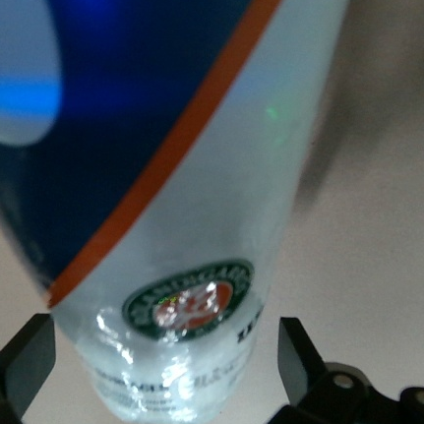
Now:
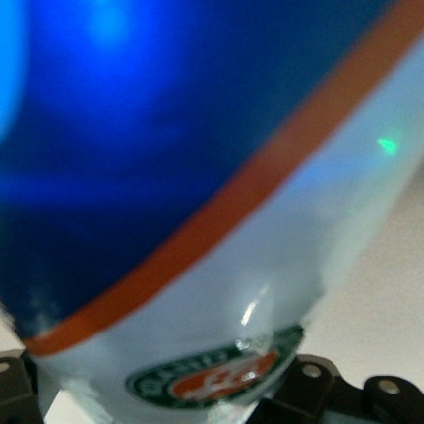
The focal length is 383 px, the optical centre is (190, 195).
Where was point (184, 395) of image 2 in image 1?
moved
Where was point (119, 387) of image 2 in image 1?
moved
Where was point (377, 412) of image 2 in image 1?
on the gripper
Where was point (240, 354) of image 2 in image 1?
moved
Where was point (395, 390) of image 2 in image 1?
on the gripper
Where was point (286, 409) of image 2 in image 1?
on the gripper
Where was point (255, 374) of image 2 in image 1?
moved
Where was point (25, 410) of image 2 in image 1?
on the gripper
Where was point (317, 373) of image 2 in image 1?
on the gripper
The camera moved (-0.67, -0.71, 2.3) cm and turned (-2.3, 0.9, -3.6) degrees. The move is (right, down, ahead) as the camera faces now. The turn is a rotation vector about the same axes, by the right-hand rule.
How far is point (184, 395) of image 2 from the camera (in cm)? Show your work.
Match in image 1: it moved, so can't triangulate
Estimated depth ≈ 11.2 cm
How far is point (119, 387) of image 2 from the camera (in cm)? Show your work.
Match in image 1: it moved, so can't triangulate
Estimated depth ≈ 11.6 cm
